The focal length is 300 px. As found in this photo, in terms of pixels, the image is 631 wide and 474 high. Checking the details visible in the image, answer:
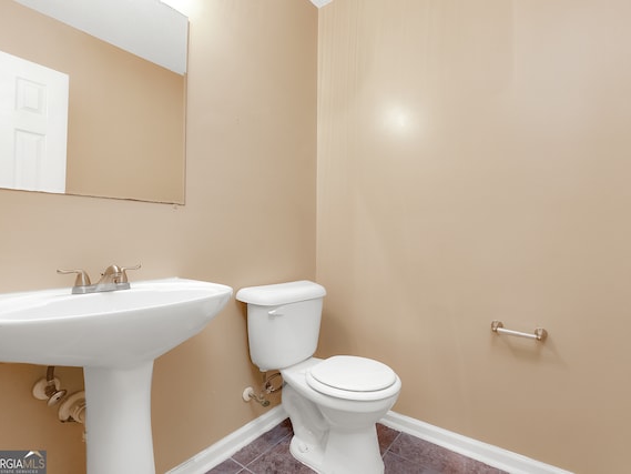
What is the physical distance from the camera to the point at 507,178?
4.09 ft

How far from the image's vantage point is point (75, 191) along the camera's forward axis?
3.24 feet

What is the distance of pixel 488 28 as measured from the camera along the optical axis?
129 cm

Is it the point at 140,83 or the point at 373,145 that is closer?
the point at 140,83

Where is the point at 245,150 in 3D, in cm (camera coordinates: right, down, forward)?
(-33, -42, 148)

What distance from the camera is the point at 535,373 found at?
1184 mm

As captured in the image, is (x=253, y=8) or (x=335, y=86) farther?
(x=335, y=86)

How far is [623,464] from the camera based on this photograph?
3.39 ft

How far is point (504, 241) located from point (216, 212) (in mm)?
1248

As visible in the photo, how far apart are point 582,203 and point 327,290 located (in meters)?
1.26

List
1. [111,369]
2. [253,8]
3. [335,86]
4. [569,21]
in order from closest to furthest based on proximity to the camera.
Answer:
[111,369], [569,21], [253,8], [335,86]

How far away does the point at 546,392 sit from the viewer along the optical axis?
1.16 metres

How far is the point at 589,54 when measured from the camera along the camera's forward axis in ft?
3.56

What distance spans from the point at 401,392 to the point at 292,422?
0.57 m

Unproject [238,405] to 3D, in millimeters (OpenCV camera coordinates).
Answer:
(-355, 791, 1448)

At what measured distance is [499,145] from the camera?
1264 millimetres

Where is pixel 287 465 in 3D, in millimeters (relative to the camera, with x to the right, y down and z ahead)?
(-116, 981, 1313)

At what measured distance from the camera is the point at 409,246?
1506 millimetres

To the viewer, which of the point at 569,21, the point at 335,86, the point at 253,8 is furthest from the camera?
the point at 335,86

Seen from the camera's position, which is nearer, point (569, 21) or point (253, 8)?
point (569, 21)

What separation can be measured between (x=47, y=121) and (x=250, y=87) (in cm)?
83

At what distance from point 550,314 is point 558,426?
436 millimetres

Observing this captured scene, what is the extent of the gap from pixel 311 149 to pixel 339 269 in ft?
2.43
